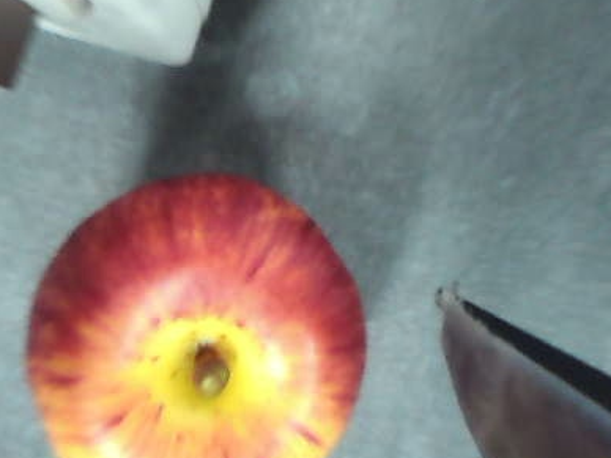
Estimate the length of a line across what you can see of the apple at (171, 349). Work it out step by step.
True size ≈ 6.9 cm
Opposite edges: (27, 370), (363, 322)
Size in the image = √((363 - 27)² + (370 - 322)²) = 339 px
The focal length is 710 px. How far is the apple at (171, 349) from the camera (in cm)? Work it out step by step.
Distance = focal length × true size / size in the image = 710 × 6.9 / 339 = 14.5 cm
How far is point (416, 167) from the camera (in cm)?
19.5
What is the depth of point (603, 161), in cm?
19.1
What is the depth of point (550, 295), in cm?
19.1
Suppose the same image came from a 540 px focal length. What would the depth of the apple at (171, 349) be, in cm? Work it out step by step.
Distance = focal length × true size / size in the image = 540 × 6.9 / 339 = 11.0 cm
